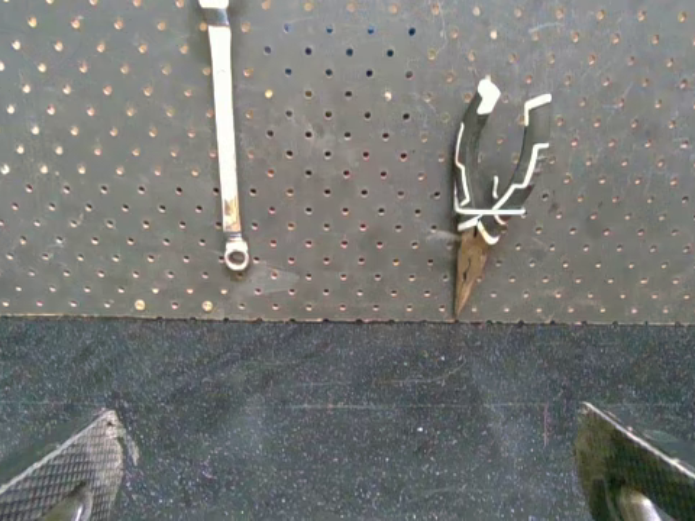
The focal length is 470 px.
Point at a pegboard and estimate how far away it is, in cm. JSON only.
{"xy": [51, 201], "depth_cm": 33.4}
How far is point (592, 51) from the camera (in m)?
0.297
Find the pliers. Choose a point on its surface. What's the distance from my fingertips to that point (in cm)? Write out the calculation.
Where the fingertips would meet: at (337, 435), depth ≈ 9.6 cm
Pliers: at (488, 200), depth ≈ 33.8 cm
Forward = object depth - fingertip depth = 33.8 - 9.6 = 24.2 cm
Right of the fingertips ≈ 11.0 cm
Down from the fingertips ≈ -8.0 cm
Distance = √(forward² + right² + down²) = √(24.2² + 11.0² + (-8.0)²) = 27.8 cm
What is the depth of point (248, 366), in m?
0.329
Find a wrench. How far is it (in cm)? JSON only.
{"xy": [228, 157], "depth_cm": 31.7}
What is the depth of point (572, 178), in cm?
32.9
